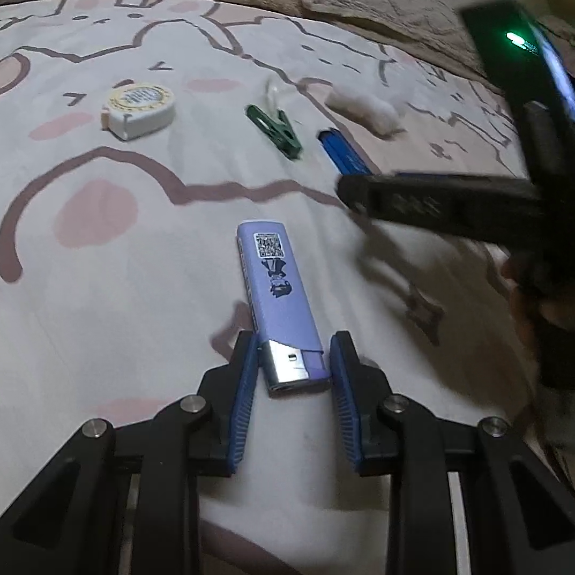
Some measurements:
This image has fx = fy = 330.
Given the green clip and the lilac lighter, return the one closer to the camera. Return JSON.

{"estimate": "lilac lighter"}

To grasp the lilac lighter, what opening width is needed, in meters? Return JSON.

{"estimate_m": 0.023}

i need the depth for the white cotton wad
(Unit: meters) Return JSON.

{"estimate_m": 0.279}

